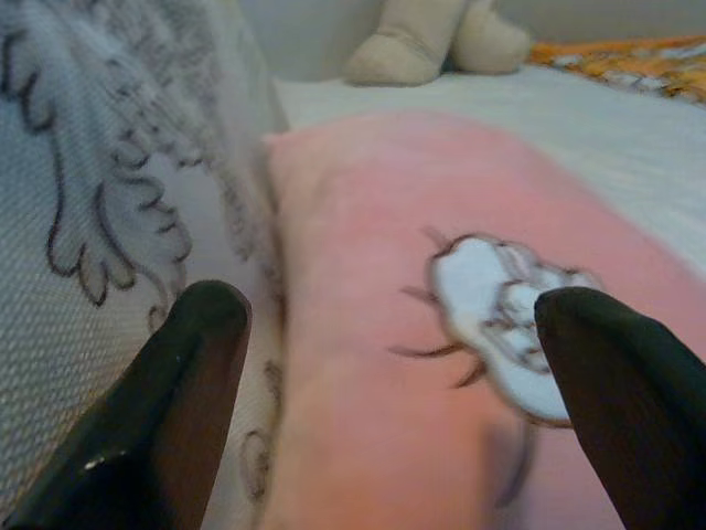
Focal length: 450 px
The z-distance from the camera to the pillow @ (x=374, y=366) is 0.161 m.
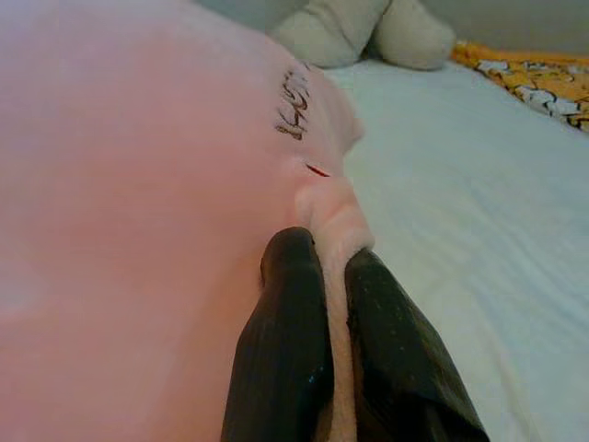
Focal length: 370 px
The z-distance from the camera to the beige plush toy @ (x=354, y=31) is 0.927 m.
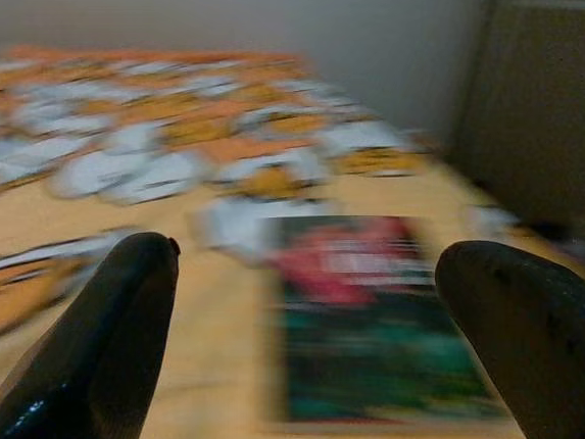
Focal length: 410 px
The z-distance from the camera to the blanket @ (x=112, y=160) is 0.559 m.
